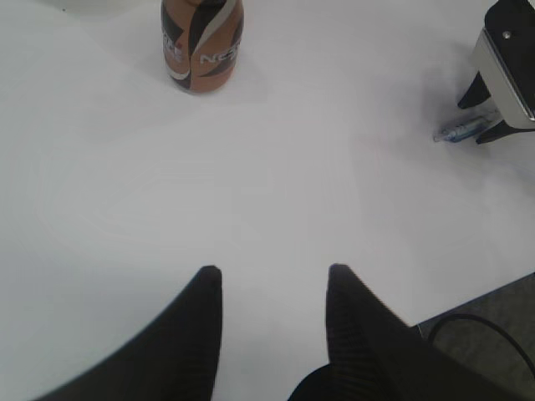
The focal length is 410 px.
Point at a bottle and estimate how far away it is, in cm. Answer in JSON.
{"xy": [201, 29], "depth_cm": 26.6}
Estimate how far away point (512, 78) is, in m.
0.276
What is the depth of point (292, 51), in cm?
37.8
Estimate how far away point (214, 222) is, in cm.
33.0
